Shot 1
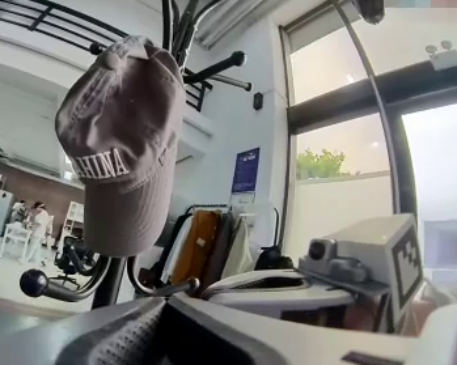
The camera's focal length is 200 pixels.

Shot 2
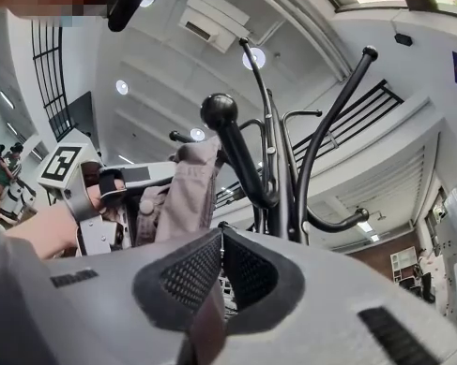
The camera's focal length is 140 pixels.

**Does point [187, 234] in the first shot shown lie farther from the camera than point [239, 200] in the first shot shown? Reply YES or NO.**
NO

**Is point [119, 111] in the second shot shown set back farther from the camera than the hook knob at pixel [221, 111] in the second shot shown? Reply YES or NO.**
YES

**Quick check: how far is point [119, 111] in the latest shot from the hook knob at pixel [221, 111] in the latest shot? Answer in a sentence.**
The distance from point [119, 111] in the latest shot to the hook knob at pixel [221, 111] in the latest shot is 7.76 metres.

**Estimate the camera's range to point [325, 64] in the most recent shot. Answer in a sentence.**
The estimated depth of point [325, 64] in the most recent shot from the camera is 2.55 metres.

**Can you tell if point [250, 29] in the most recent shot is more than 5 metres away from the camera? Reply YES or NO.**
NO

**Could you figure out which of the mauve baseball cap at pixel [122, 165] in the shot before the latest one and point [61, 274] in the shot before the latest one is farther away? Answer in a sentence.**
Of the pair the mauve baseball cap at pixel [122, 165] in the shot before the latest one and point [61, 274] in the shot before the latest one, the one farther out is point [61, 274] in the shot before the latest one.

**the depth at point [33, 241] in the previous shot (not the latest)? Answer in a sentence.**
The distance between the lens and point [33, 241] in the previous shot (not the latest) is 2.71 metres.

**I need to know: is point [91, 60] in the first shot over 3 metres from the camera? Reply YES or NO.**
NO

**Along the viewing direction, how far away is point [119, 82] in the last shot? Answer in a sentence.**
The z-distance from the camera to point [119, 82] in the last shot is 3.08 metres.

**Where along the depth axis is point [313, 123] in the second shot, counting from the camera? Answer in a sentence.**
The z-distance from the camera to point [313, 123] in the second shot is 2.69 metres.

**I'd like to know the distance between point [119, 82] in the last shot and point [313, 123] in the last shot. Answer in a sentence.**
Taking depth into account, point [119, 82] in the last shot and point [313, 123] in the last shot are 5.74 metres apart.

